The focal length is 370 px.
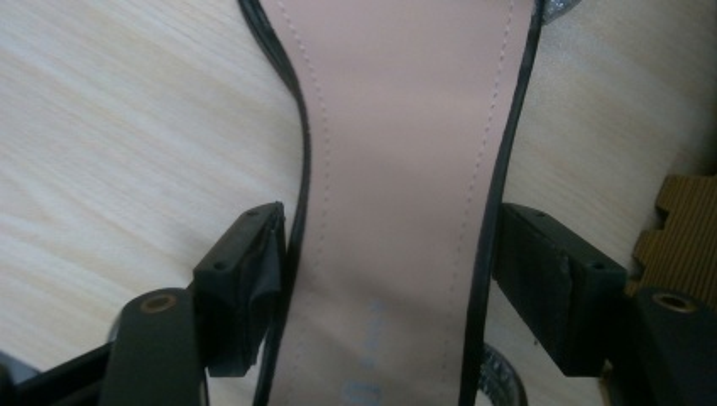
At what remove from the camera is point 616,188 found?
11.5 cm

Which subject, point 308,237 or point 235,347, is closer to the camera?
point 235,347

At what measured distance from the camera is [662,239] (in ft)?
0.363

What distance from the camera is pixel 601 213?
117 millimetres

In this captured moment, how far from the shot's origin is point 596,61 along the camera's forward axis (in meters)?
0.107

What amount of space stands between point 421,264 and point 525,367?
0.226ft

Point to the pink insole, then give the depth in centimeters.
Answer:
(398, 170), 9.0 centimeters

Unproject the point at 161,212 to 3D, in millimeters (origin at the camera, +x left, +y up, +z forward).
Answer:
(70, -3, 130)

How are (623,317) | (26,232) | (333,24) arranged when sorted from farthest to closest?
(26,232), (333,24), (623,317)

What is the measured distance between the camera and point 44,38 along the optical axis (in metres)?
0.117

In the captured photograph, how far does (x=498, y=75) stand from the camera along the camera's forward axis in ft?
0.283

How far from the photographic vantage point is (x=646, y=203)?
0.379ft

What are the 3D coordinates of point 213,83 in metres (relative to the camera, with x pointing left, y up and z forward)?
(0.046, 0.038, 0.118)

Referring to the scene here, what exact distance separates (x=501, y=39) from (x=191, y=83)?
0.306 feet

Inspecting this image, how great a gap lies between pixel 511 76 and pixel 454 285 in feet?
0.186

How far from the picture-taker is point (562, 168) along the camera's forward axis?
11.5 cm

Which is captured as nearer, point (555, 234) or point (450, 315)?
point (555, 234)

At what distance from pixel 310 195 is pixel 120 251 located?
3.32 inches
